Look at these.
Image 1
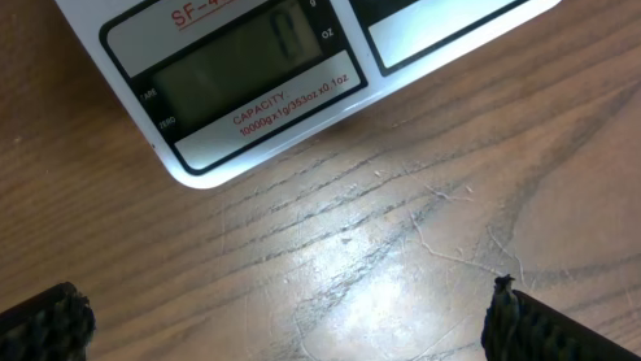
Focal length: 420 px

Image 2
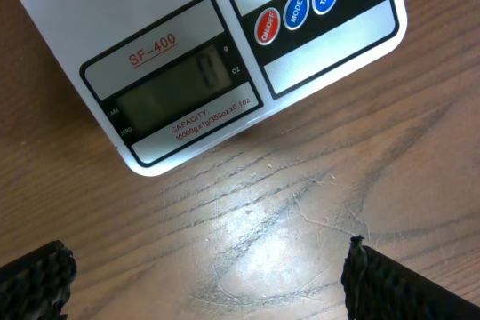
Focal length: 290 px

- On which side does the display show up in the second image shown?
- left
